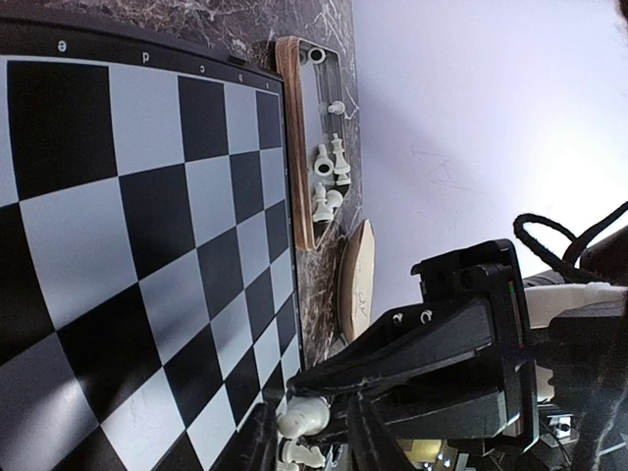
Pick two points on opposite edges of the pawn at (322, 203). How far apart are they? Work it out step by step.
Physical span ≈ 3.6 cm
Edges: (322, 184), (322, 221)
Span in the image = 221 - 184 = 37 px
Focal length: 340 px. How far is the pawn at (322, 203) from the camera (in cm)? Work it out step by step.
Depth = focal length * physical span / span in the image = 340 * 3.6 / 37 = 33.1 cm
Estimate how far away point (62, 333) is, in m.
0.065
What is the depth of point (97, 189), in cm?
7.7
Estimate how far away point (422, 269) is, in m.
0.166
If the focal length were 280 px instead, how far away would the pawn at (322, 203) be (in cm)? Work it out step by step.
Depth = focal length * physical span / span in the image = 280 * 3.6 / 37 = 27.2 cm
